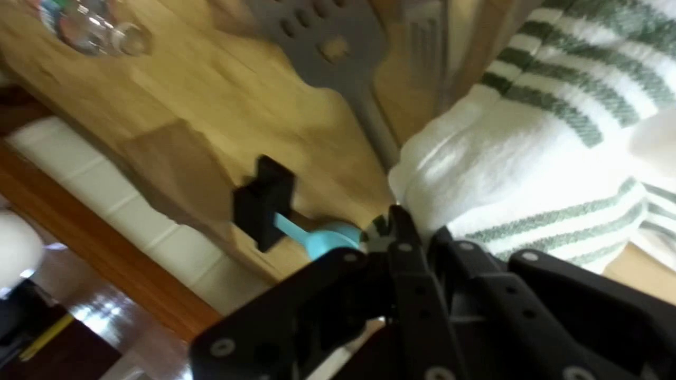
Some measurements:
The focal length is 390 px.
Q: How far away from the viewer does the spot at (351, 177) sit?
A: approximately 363mm
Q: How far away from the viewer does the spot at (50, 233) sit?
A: approximately 389mm
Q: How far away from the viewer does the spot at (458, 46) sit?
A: approximately 248mm
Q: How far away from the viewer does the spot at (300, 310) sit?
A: approximately 96mm
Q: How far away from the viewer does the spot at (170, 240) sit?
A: approximately 610mm
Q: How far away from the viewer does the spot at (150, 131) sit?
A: approximately 482mm
